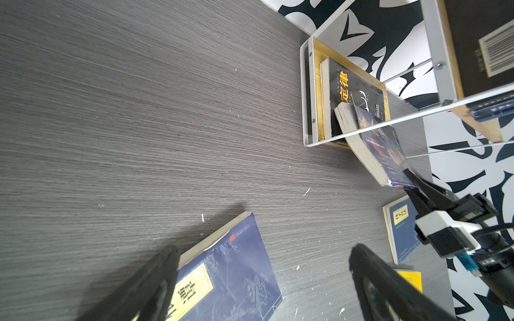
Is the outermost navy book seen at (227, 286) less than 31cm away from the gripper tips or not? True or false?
True
